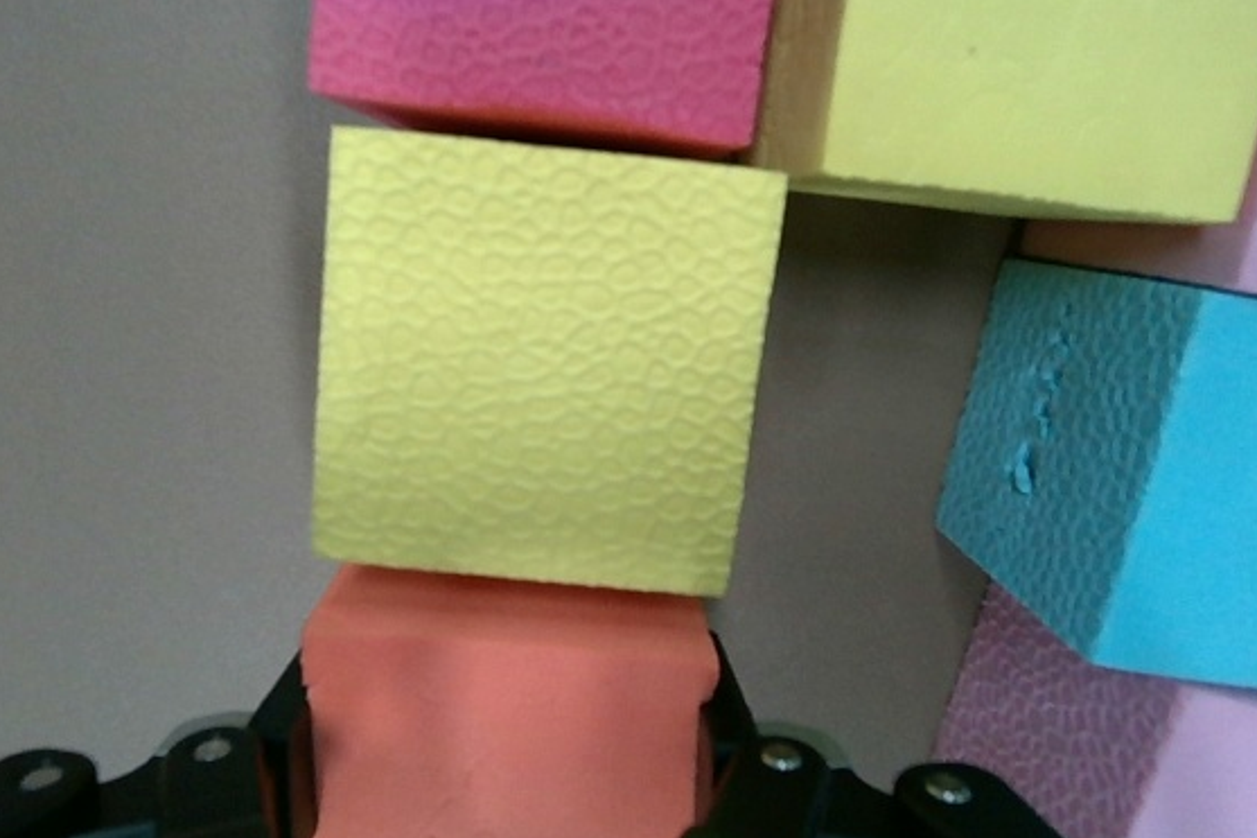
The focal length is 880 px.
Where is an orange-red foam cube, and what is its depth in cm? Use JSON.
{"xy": [511, 717], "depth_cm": 12.4}
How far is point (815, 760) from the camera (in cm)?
11.4
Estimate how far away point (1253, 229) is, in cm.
11.9
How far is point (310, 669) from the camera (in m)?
0.125
